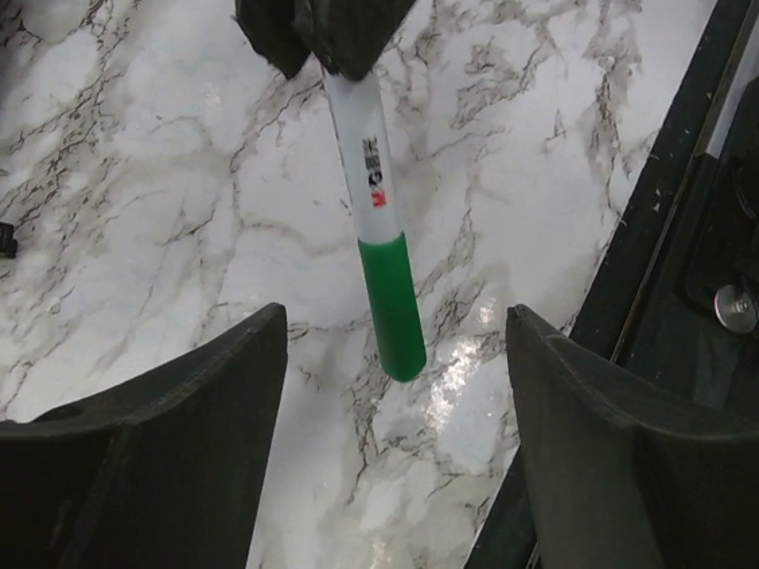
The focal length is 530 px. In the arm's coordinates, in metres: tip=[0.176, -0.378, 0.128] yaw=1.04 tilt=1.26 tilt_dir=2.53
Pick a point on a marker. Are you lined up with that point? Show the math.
Marker: pixel (354, 101)
Where the gripper would land if it went straight down: (396, 318)
Gap right in the image: about -0.022 m
Gap up in the image: about 0.024 m
Image right, in the arm's axes = (cos(yaw), sin(yaw)) = (cos(1.04), sin(1.04)) = (0.506, 0.862)
Image up, in the arm's axes = (-sin(yaw), cos(yaw)) = (-0.862, 0.506)
Move = gap right * image right + gap up * image up = -0.022 * (0.506, 0.862) + 0.024 * (-0.862, 0.506) = (-0.032, -0.007) m
New position = tip + move = (0.176, -0.378) + (-0.032, -0.007) = (0.144, -0.385) m
Distance to move = sqrt((-0.032)^2 + (-0.007)^2) = 0.033 m
Lined up (within 0.02 m)? 0.033 >= 0.02, so no
